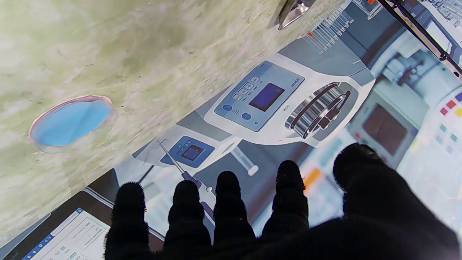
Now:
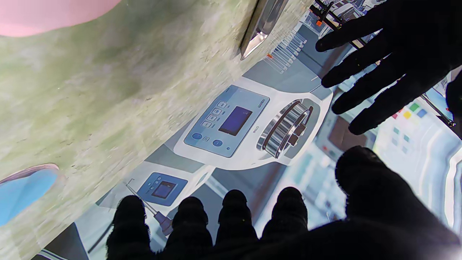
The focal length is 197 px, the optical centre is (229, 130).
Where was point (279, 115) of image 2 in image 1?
[312, 96]
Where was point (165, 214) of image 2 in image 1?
[192, 174]
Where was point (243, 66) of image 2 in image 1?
[280, 40]
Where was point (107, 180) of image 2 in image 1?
[145, 132]
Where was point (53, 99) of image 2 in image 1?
[117, 28]
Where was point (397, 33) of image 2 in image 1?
out of view
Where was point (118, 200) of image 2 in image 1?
[151, 156]
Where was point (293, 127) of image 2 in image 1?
[326, 110]
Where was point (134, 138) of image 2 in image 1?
[172, 94]
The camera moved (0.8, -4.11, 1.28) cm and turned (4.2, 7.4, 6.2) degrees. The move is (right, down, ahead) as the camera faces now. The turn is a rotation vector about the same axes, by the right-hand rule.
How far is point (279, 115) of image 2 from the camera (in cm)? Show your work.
In image 1: (312, 96)
Lens distortion: small
Without the rotation = (312, 96) rotated by (-4.2, -7.4, -6.2) degrees = (280, 105)
Shift in y = 105 − 115 = -10 px
Pixels from centre = 105 − 130 = -25 px
Depth = (focal length × move down − pixels from centre × move ahead) / shift = (197 × (-4.11) − (-25) × 1.28) / (-10) = (-809.67 − (-32)) / (-10) = -777.67 / (-10) = 77.8 cm
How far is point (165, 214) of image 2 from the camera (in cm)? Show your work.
In image 1: (192, 174)
Lens distortion: small
Without the rotation = (192, 174) rotated by (-4.2, -7.4, -6.2) degrees = (170, 197)
Shift in y = 197 − 214 = -17 px
Pixels from centre = 197 − 130 = 67 px
Depth = (focal length × move down − pixels from centre × move ahead) / shift = (197 × (-4.11) − 67 × 1.28) / (-17) = (-809.67 − 85.76) / (-17) = -895.43 / (-17) = 52.7 cm
